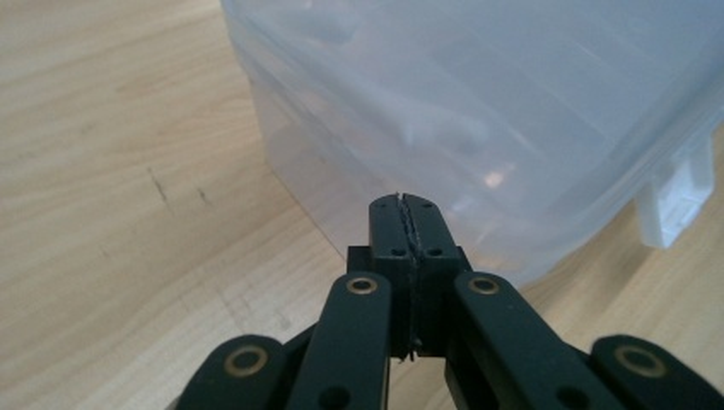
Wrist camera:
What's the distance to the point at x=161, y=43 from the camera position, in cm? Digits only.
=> 30.5
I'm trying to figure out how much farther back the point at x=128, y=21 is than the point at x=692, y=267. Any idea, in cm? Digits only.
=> 5.4
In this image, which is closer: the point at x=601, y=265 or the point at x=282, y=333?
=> point at x=282, y=333
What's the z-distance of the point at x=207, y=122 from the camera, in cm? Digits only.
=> 27.1
